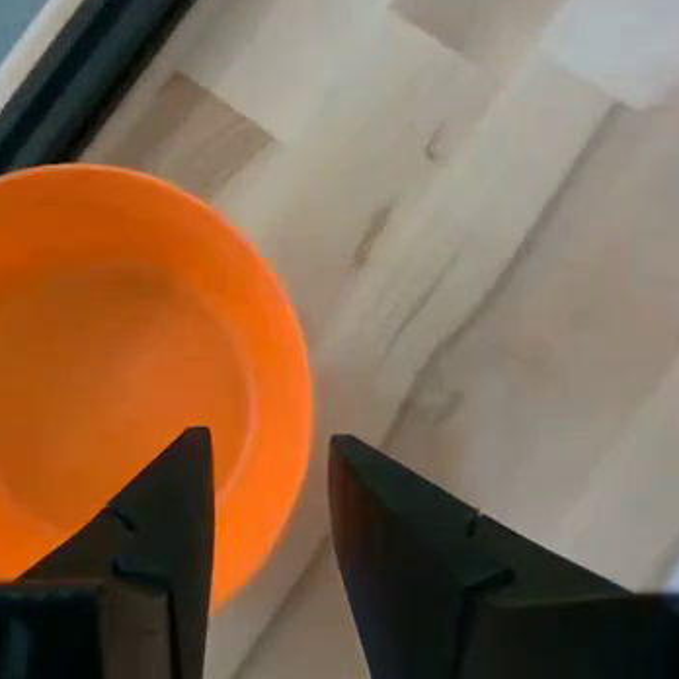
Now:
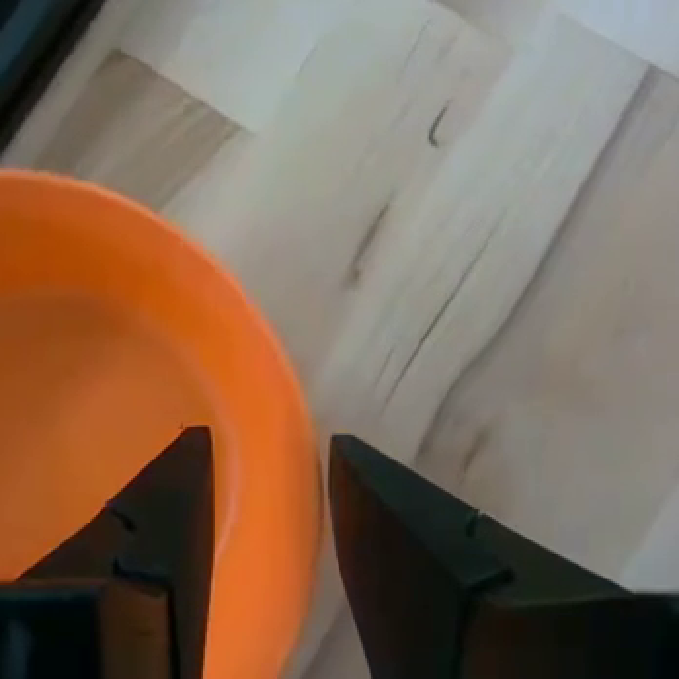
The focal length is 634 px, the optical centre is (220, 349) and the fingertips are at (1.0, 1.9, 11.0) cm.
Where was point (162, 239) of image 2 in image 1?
[209, 225]
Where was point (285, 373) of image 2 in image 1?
[299, 338]
